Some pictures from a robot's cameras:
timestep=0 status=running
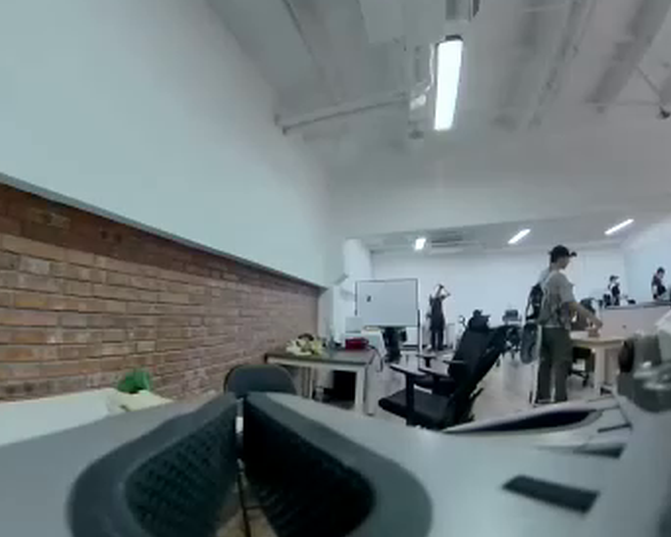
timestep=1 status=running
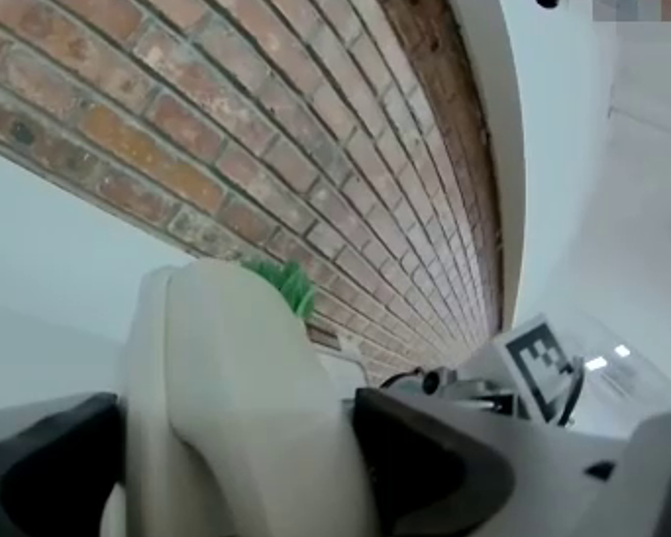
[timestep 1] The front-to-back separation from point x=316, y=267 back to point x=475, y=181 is 0.28 meters.
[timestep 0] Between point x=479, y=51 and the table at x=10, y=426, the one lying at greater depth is point x=479, y=51.
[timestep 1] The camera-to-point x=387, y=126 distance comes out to 0.56 meters.
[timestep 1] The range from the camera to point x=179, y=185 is 0.35 meters.
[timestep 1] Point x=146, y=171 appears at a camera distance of 0.31 meters.
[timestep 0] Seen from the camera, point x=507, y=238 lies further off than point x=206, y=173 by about 5.38 meters.
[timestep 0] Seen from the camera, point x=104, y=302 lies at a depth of 0.89 meters.
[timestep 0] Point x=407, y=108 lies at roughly 2.41 meters from the camera.
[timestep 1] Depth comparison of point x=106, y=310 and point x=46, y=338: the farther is point x=106, y=310.
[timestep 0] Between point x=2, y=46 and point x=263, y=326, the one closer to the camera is point x=2, y=46.
